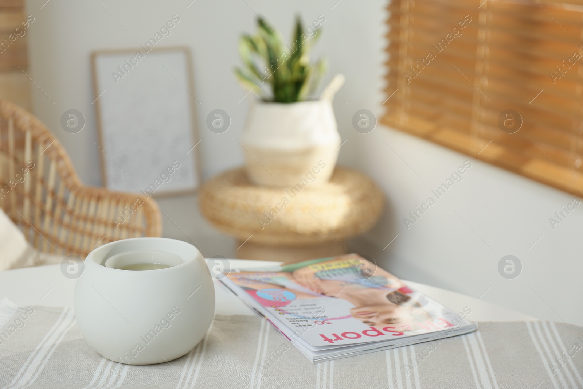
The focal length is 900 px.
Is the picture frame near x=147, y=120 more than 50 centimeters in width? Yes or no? no
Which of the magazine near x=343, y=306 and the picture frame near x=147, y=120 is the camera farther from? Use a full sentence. Between the magazine near x=343, y=306 and the picture frame near x=147, y=120, the greater distance from the camera belongs to the picture frame.
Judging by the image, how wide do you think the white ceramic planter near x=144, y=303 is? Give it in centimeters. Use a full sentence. Width-wise, the white ceramic planter near x=144, y=303 comes in at 14.5 centimeters.
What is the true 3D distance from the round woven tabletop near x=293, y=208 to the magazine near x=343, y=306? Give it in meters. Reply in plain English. Straight-line distance, the round woven tabletop near x=293, y=208 to the magazine near x=343, y=306: 0.849 meters.
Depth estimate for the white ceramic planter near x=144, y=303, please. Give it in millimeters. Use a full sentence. In this image, the depth of the white ceramic planter near x=144, y=303 is roughly 1023 millimeters.
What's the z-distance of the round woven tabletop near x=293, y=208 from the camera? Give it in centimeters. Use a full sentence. From the lens, the round woven tabletop near x=293, y=208 is about 198.0 centimeters away.
